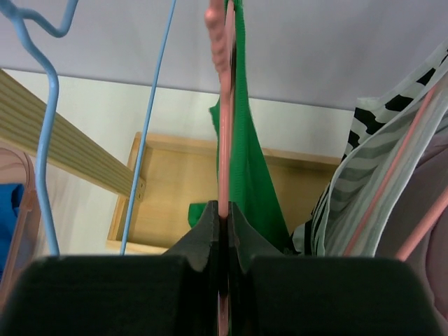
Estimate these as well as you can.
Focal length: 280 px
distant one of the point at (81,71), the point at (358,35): The point at (81,71).
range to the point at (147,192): 573 millimetres.
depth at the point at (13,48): 596 millimetres.
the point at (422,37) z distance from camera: 433 millimetres.
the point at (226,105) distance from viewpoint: 115 millimetres.
